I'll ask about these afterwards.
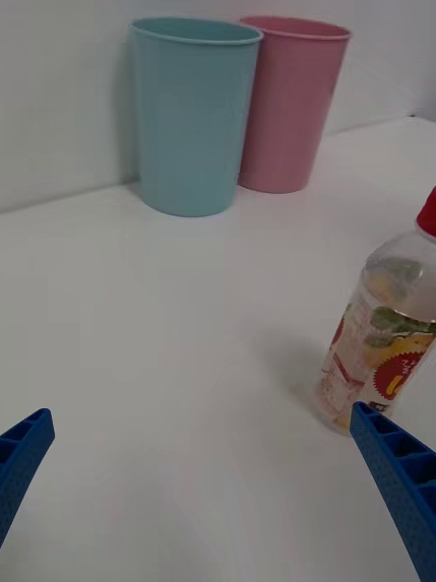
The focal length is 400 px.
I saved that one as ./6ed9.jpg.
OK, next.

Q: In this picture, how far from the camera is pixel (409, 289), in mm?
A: Roughly 246 mm.
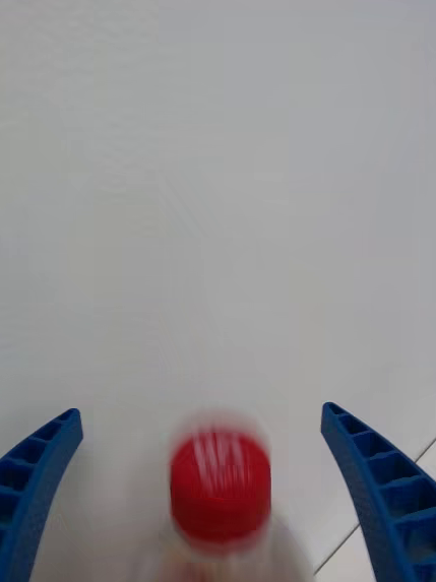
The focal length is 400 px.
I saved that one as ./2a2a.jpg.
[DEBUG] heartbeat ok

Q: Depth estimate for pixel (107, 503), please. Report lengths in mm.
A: Roughly 186 mm.
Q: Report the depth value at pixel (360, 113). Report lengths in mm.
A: Roughly 216 mm.
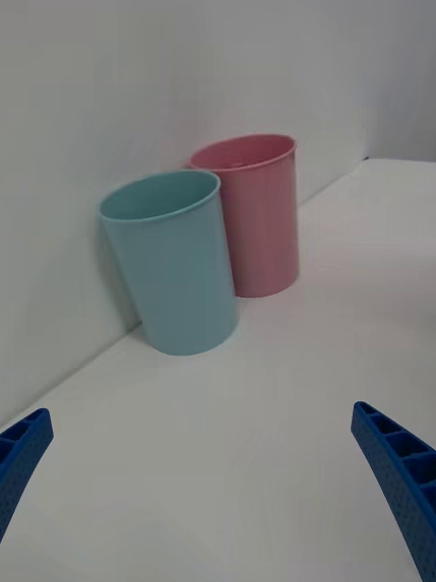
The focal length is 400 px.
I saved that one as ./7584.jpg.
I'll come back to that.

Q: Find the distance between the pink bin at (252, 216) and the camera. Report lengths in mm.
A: Roughly 587 mm.
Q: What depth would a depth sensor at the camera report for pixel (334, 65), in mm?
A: Roughly 863 mm.
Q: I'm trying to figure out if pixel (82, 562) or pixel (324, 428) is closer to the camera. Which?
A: Pixel (82, 562).
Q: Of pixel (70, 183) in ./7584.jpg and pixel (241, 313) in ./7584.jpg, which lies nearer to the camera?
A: Pixel (70, 183) in ./7584.jpg.
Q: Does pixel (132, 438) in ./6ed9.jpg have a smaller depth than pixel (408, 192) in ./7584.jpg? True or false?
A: True.
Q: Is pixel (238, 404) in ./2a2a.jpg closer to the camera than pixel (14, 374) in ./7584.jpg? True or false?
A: True.
